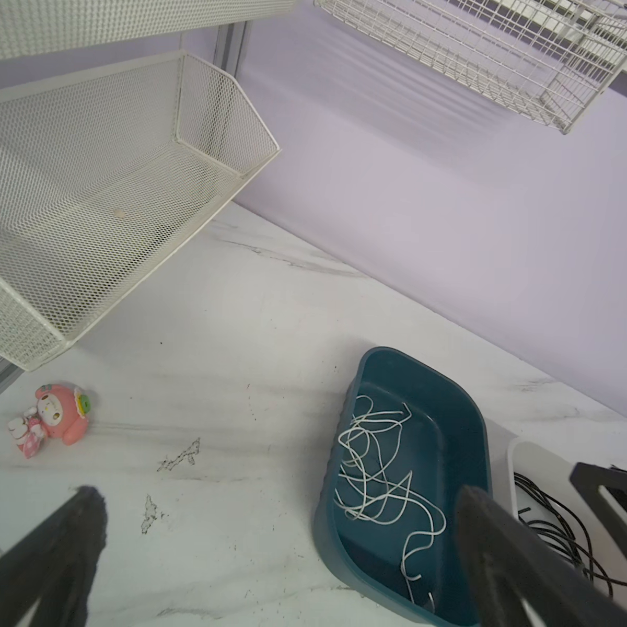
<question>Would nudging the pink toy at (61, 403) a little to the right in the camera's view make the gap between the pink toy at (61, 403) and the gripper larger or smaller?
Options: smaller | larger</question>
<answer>smaller</answer>
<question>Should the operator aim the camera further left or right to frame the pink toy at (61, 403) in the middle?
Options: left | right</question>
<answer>left</answer>
